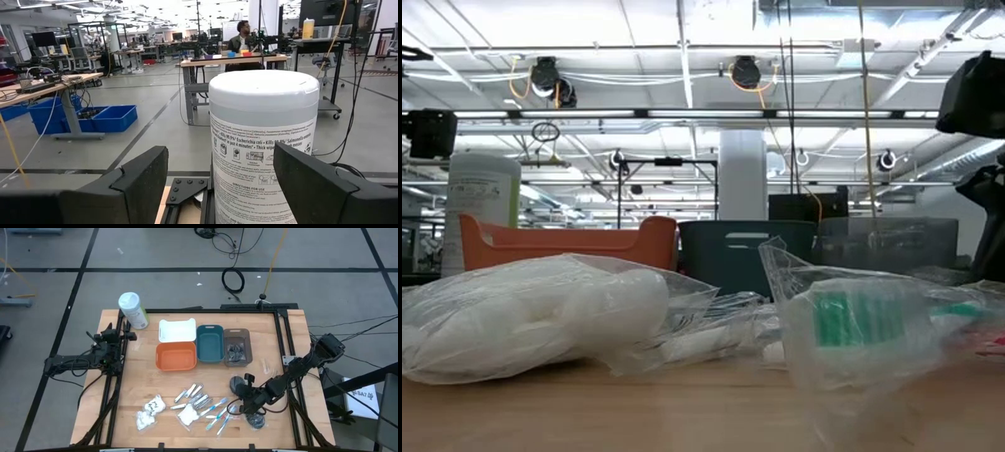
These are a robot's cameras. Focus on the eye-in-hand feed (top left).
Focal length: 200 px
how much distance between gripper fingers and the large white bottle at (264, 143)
76 millimetres
